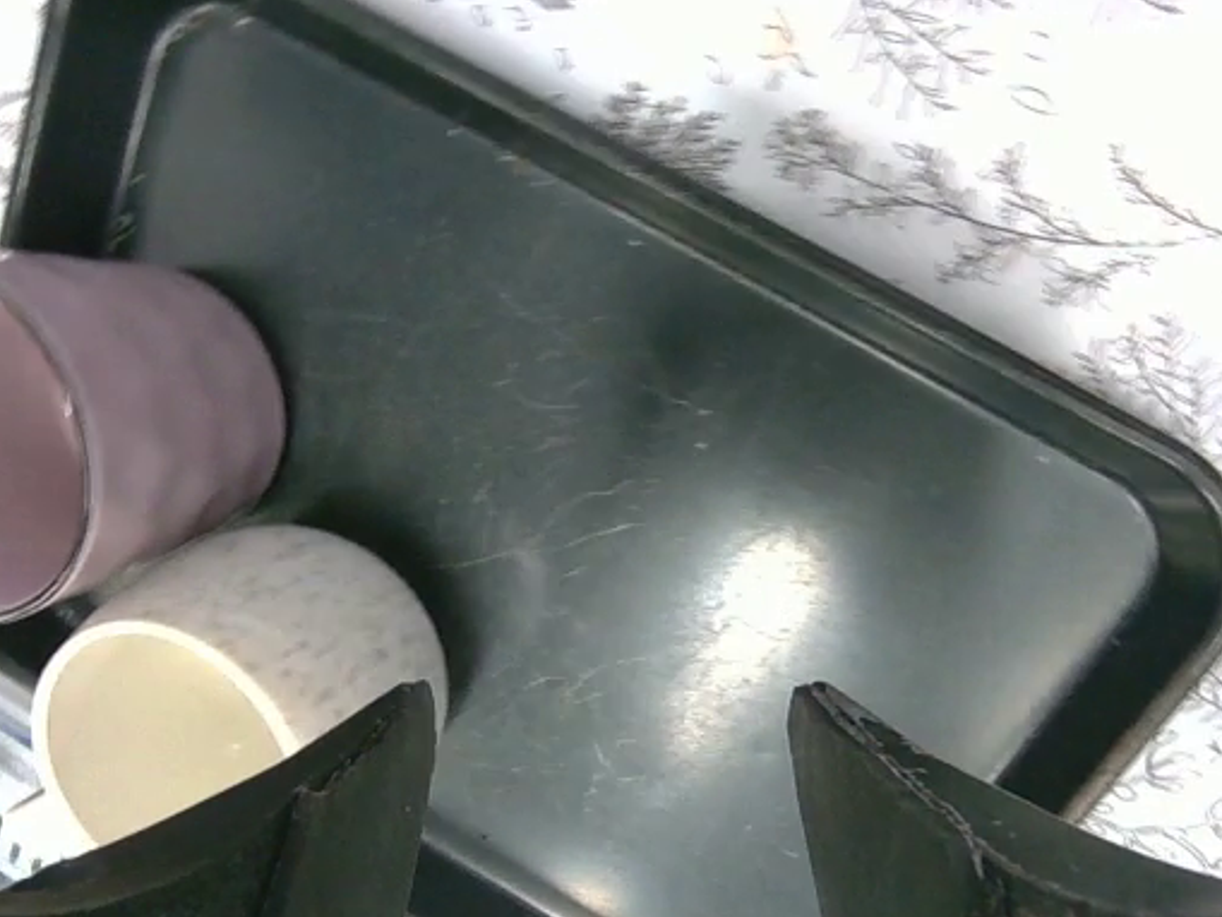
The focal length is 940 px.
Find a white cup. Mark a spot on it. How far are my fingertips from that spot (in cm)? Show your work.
Where the fingertips would meet: at (611, 699), depth ≈ 14.9 cm
White cup: at (253, 642), depth ≈ 22.3 cm
Forward = object depth - fingertip depth = 22.3 - 14.9 = 7.4 cm
Right of the fingertips ≈ -8.5 cm
Down from the fingertips ≈ -0.4 cm
Distance = sqrt(forward^2 + right^2 + down^2) = sqrt(7.4^2 + (-8.5)^2 + (-0.4)^2) = 11.3 cm
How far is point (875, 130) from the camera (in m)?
0.229
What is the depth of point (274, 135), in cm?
26.6
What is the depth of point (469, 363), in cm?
27.1
